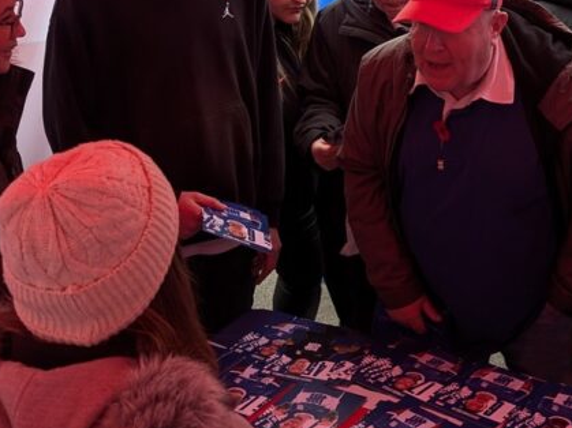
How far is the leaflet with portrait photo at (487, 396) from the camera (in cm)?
208.0
